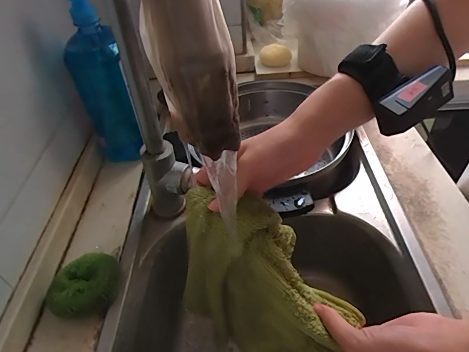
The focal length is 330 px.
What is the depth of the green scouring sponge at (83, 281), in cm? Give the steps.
Opposite edges: (49, 286), (119, 286)
True size ≈ 8.7 cm
Apparent size = 119 − 49 = 70 px
Distance = focal length × true size / apparent size = 330 × 8.7 / 70 = 41.0 cm
